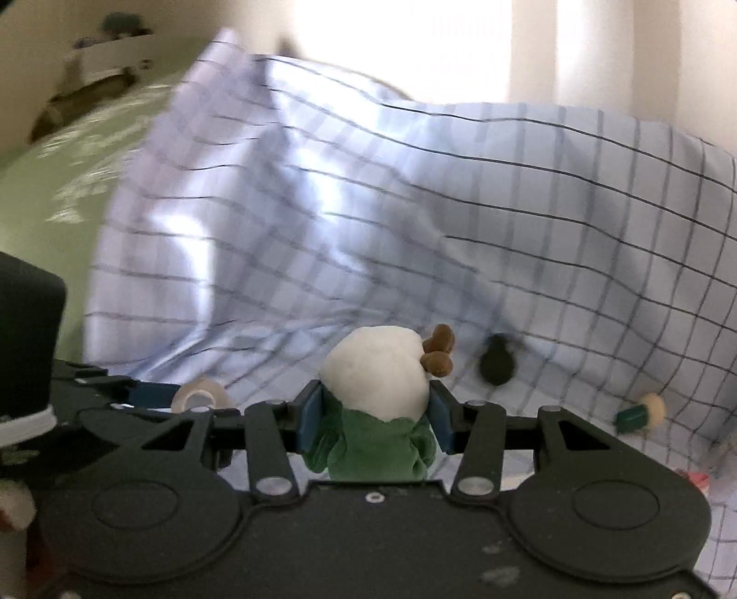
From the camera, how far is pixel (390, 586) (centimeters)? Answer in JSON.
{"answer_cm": 3.5}
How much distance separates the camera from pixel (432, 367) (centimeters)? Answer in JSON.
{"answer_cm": 12.0}
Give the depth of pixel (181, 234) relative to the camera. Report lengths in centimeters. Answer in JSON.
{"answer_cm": 25.2}
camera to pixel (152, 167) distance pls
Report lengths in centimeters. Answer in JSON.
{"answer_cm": 25.0}
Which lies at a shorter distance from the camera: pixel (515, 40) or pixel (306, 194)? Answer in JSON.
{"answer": "pixel (515, 40)"}
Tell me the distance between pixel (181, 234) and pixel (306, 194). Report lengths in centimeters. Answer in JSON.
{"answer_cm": 13.7}
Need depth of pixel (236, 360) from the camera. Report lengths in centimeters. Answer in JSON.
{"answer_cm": 29.2}
